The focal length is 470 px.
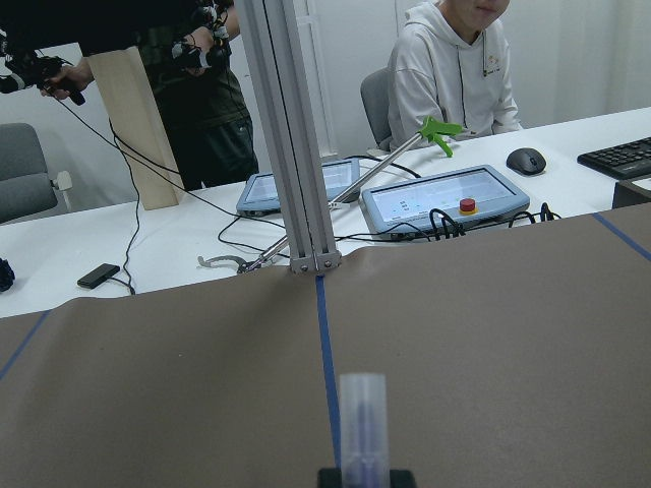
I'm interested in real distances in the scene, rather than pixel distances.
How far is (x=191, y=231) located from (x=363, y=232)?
1.368ft

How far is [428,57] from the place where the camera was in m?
1.49

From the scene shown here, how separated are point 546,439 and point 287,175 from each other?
15.38 inches

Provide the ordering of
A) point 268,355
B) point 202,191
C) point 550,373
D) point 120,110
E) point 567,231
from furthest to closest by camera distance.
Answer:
1. point 202,191
2. point 120,110
3. point 567,231
4. point 268,355
5. point 550,373

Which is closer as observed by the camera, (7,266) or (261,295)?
(261,295)

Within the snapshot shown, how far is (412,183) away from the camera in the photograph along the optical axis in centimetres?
105.7

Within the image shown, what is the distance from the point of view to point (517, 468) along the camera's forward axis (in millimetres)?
361

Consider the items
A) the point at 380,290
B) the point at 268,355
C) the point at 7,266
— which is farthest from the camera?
the point at 7,266

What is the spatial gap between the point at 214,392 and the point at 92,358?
0.19 meters

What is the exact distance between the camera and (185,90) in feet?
4.70

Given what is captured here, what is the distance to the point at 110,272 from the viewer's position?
3.178 ft

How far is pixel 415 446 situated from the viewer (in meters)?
0.39

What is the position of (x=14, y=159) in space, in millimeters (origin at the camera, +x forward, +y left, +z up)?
(2200, 1463, 392)

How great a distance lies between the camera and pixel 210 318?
0.60 metres

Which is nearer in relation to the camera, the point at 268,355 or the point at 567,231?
the point at 268,355

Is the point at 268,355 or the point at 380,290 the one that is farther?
the point at 380,290

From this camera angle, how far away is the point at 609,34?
7.047 feet

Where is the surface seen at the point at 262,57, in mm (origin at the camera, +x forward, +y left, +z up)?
(518, 69, 204)

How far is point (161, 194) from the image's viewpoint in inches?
49.04

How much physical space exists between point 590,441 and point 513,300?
0.19 m

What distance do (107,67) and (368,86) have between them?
37.65 inches

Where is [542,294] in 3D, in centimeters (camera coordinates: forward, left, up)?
(53.6, -24.8, -6.0)

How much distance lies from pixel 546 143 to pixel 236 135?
3.104ft
